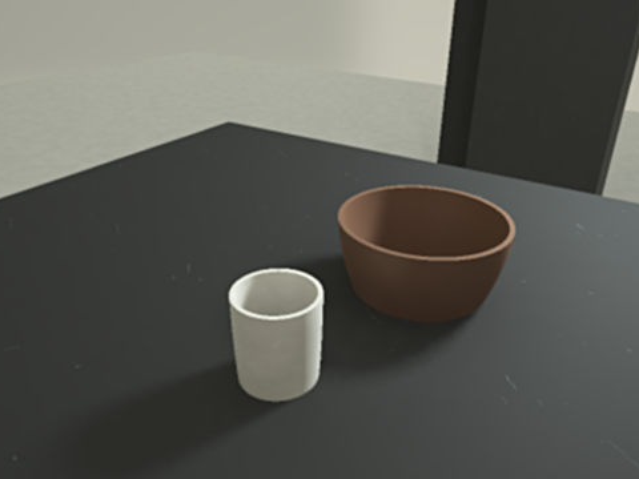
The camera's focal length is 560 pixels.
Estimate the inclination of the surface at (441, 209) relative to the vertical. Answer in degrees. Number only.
9

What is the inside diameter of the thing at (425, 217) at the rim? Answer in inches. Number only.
5

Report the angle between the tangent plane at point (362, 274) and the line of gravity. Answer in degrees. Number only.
13

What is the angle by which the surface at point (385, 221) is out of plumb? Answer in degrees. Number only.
13

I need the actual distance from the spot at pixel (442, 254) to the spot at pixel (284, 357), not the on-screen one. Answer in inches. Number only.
9

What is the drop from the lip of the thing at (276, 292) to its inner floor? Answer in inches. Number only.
2

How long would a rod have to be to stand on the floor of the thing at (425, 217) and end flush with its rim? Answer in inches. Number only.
2

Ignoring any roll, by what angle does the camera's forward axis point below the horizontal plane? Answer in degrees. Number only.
27

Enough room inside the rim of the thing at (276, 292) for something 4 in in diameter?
no

